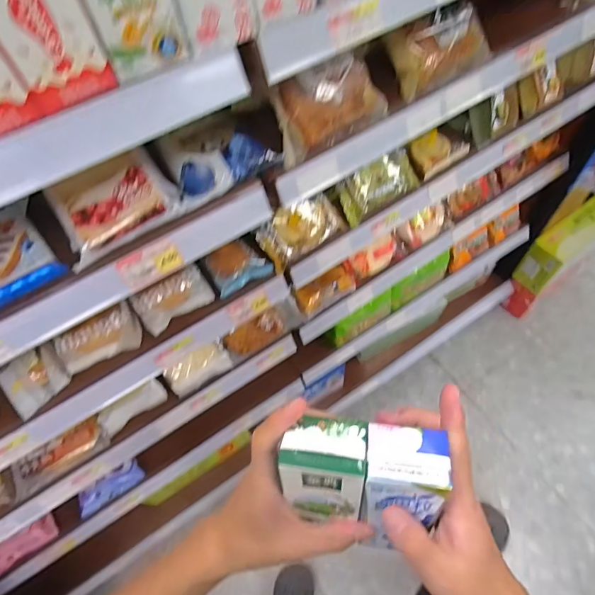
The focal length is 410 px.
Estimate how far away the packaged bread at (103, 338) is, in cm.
59.7
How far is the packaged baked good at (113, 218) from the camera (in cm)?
44.6
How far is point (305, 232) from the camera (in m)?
0.647
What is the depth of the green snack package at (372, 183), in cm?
71.1
